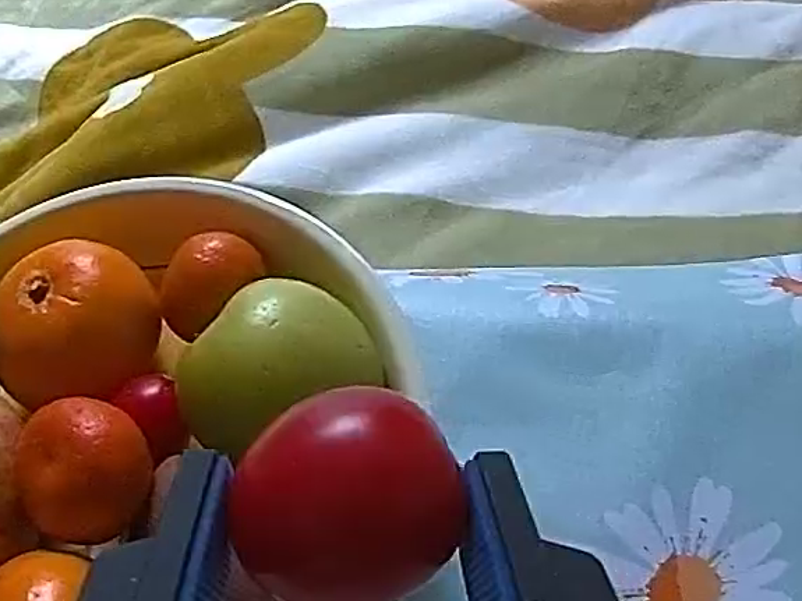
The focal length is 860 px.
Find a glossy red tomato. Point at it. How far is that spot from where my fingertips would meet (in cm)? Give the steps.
Where the fingertips would meet: at (346, 500), depth ≈ 12.9 cm
Glossy red tomato: at (347, 504), depth ≈ 10.2 cm
Ahead = object depth - fingertip depth = 10.2 - 12.9 = -2.7 cm
Right of the fingertips ≈ 0.0 cm
Down from the fingertips ≈ -0.7 cm
Distance = √(ahead² + right² + down²) = √((-2.7)² + 0.0² + (-0.7)²) = 2.8 cm
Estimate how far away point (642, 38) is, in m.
0.576
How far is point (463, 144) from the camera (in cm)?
55.5
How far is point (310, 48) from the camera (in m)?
0.597
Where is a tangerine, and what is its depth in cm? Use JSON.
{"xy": [76, 308], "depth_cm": 24.7}
